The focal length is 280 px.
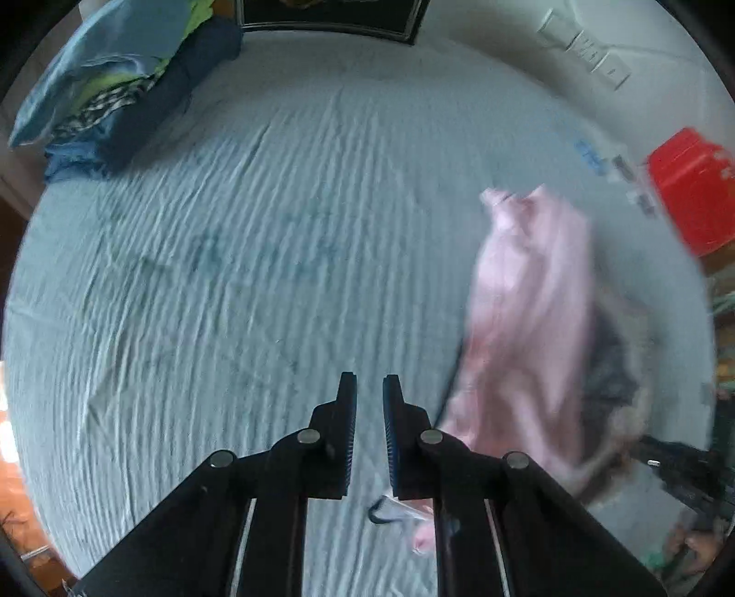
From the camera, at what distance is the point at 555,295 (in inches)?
6.21

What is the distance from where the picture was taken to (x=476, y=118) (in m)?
0.234

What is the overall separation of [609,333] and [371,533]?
24.0 centimetres

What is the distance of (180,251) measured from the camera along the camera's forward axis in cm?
15.0

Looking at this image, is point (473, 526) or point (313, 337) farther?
point (313, 337)

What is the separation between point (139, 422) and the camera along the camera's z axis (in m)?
0.120

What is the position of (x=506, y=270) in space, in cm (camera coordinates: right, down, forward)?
(9.1, -2.6, 16.6)

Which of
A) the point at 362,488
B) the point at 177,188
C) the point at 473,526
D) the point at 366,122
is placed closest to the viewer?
the point at 473,526

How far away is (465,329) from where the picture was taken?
168mm

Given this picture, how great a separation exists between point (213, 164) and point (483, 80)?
0.363 m

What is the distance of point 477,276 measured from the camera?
17.7cm

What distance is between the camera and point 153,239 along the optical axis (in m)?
0.149

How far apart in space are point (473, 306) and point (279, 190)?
14.7 cm

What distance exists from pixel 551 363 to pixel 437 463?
0.126m

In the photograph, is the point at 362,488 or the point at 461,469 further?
the point at 362,488

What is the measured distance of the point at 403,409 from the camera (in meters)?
0.090

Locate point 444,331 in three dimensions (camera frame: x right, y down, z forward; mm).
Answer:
(48, 13, 165)

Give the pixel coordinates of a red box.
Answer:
(693, 193)
